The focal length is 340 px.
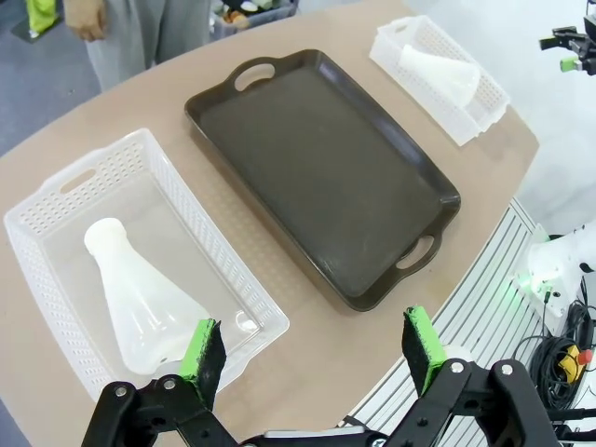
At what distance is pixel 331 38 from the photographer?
2.046 feet

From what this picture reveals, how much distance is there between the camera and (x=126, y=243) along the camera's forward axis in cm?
35.1

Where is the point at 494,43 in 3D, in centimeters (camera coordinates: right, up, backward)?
(84.8, 79.6, -112.6)

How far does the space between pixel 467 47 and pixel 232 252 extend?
1.480 m

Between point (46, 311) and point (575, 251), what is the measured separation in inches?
38.08

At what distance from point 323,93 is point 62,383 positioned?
58.7 cm

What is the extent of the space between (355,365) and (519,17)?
4.727 ft

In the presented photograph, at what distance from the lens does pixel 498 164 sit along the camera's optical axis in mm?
632

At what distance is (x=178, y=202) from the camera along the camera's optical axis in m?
0.396

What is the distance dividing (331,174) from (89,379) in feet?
1.359

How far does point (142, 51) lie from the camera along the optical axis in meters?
0.762

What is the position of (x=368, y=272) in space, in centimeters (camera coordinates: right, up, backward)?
(9.8, -6.1, -45.7)

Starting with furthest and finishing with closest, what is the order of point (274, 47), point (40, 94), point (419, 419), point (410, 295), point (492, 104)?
point (40, 94)
point (492, 104)
point (274, 47)
point (410, 295)
point (419, 419)

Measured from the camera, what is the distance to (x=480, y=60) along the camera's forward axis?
122.2 cm

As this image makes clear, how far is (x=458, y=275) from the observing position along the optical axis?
1.648 ft

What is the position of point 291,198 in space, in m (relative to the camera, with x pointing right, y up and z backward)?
(-0.009, 0.040, -0.466)

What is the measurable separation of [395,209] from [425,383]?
1.398 feet

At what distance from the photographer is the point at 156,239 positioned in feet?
1.313

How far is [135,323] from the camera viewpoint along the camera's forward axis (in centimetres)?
29.0

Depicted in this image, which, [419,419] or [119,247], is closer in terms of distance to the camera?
[419,419]

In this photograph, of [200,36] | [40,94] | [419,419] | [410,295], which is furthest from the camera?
[40,94]

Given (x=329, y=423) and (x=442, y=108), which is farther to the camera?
(x=442, y=108)
